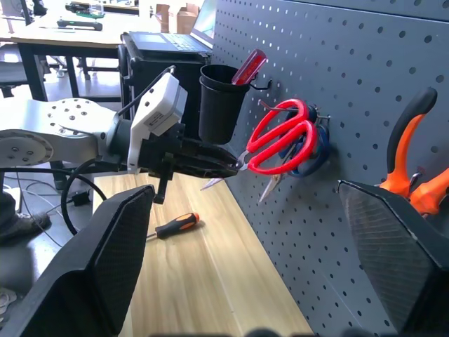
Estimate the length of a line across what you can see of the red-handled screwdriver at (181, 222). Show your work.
Real size ≈ 8.8 cm
Edges: (155, 235), (199, 215)
Apparent size = sqrt((199 - 155)^2 + (235 - 215)^2) = 48 px
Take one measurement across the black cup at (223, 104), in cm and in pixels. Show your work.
Real size ≈ 6.5 cm
Edges: (200, 104), (241, 104)
Apparent size = 241 - 200 = 41 px
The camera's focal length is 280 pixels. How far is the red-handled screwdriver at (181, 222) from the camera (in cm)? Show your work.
Distance from the camera = focal length * real size / apparent size = 280 * 8.8 / 48 = 51.3 cm
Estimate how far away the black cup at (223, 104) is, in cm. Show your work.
Distance from the camera = focal length * real size / apparent size = 280 * 6.5 / 41 = 44.4 cm
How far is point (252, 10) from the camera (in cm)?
45.9
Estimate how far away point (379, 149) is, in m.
0.25
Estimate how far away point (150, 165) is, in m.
0.29
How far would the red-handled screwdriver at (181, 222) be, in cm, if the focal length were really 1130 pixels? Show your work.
Distance from the camera = focal length * real size / apparent size = 1130 * 8.8 / 48 = 207.2 cm
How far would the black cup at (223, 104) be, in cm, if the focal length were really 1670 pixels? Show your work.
Distance from the camera = focal length * real size / apparent size = 1670 * 6.5 / 41 = 264.8 cm
